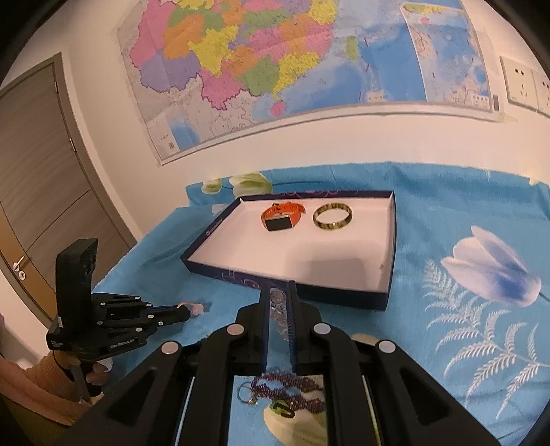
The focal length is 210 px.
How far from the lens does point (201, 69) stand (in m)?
0.350

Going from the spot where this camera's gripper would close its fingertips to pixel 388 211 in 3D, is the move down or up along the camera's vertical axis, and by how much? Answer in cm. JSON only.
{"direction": "up", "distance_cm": 7.6}

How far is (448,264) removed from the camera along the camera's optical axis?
182 millimetres

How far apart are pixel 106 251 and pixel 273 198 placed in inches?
49.72

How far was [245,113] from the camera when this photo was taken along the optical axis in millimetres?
395

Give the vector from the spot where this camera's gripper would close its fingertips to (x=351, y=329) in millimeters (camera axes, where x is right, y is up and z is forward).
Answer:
(70, -51, 48)

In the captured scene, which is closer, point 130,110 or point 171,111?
point 171,111

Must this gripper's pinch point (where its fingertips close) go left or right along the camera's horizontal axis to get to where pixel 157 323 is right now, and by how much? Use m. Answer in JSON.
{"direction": "left", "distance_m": 0.130}

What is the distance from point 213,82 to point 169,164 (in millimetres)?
357

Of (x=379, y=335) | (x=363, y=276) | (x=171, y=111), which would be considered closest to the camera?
(x=379, y=335)

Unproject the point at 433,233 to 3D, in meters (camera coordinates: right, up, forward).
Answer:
(0.210, 0.005, 0.226)

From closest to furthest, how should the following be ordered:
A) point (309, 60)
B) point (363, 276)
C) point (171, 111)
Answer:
1. point (363, 276)
2. point (309, 60)
3. point (171, 111)

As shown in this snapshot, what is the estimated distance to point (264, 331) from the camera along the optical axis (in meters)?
0.083

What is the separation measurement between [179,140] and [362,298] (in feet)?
2.018

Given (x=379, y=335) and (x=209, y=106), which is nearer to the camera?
(x=379, y=335)

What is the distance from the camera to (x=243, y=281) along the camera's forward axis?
254 mm

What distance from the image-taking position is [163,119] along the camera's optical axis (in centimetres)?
50.2

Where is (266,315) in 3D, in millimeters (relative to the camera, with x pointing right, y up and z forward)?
(-4, -37, 95)

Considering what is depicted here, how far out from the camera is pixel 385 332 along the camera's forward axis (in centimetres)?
16.2

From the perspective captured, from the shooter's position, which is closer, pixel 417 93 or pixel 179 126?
pixel 417 93

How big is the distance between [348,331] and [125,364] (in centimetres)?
29.7

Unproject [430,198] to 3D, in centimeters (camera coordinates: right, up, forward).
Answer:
(26.8, 6.8, 29.1)

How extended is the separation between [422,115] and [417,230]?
20.0 centimetres

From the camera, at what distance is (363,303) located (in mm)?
183

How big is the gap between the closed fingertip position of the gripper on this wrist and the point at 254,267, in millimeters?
164

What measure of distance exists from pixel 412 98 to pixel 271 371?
42.4cm

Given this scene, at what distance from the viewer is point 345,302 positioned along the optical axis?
7.64 inches
